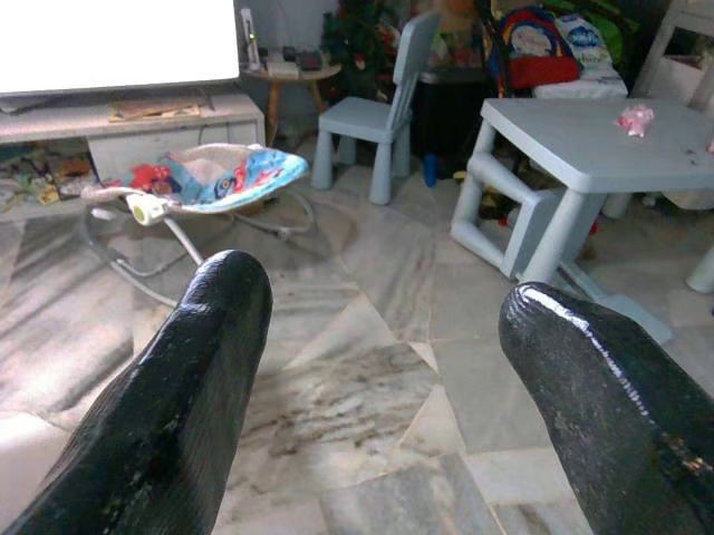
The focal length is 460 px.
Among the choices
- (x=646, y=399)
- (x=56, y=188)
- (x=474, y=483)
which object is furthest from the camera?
(x=56, y=188)

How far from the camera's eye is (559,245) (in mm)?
1125

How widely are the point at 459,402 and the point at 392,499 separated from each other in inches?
10.74

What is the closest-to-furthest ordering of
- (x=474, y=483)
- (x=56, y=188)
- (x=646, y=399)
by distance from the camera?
(x=646, y=399), (x=474, y=483), (x=56, y=188)

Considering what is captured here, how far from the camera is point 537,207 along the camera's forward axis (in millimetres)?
1193

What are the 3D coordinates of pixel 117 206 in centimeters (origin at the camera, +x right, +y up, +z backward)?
(-61.3, 15.0, -114.6)

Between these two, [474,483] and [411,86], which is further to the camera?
[411,86]

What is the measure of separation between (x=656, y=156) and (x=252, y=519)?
1.226 m

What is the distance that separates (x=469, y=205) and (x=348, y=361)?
0.681 metres

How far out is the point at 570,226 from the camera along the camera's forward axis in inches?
43.02

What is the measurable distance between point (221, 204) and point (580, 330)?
3.263 ft

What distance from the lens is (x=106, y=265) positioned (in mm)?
1283

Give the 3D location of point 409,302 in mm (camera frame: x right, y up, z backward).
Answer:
(136, -102, -1277)

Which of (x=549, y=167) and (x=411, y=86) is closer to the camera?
(x=549, y=167)

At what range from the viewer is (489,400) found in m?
1.054

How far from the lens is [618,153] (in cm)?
112.8

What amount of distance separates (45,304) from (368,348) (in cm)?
82.5

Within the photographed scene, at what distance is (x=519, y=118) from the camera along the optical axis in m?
1.243

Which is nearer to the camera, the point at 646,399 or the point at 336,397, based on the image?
the point at 646,399

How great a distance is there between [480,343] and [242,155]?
0.836 m

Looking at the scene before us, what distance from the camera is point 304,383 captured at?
104.6cm

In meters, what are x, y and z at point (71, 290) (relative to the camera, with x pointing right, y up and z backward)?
(-0.762, -0.064, -1.199)

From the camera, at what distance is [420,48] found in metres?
1.445
